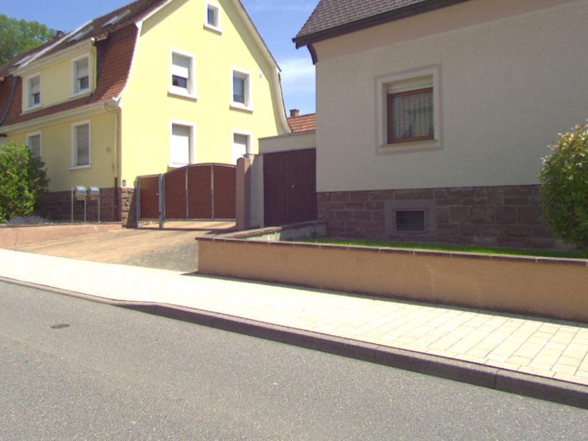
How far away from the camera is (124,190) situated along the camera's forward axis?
1657 cm

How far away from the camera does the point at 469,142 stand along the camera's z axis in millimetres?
9946

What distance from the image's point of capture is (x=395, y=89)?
11.0 meters

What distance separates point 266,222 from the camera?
13726 mm

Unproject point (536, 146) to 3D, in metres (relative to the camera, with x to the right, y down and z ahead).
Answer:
(4.14, -1.25, 9.31)

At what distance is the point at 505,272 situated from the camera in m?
6.09

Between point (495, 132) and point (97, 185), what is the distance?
13.0 meters

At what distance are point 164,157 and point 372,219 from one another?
31.2 ft

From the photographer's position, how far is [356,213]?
37.4 feet

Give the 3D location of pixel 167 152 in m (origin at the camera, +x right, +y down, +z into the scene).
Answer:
(-4.59, -2.37, 18.09)

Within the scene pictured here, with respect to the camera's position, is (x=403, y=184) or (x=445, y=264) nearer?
(x=445, y=264)

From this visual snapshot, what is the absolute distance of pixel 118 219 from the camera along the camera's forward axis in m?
16.5

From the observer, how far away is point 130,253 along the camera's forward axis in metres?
11.9

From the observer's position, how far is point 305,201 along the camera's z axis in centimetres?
1287

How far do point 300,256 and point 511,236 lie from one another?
13.8 ft

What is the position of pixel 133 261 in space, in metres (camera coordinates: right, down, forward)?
(-3.34, 0.83, 10.52)

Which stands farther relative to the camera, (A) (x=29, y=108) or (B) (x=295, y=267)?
(A) (x=29, y=108)

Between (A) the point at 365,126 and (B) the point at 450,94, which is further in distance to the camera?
(A) the point at 365,126

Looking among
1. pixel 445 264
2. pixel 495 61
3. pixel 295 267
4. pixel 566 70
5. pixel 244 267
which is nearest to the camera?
pixel 445 264

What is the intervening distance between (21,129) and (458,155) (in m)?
17.6

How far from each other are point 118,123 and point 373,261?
12.3 metres

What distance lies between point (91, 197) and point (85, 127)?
11.7ft

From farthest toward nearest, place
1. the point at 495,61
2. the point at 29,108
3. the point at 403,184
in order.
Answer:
the point at 29,108, the point at 403,184, the point at 495,61
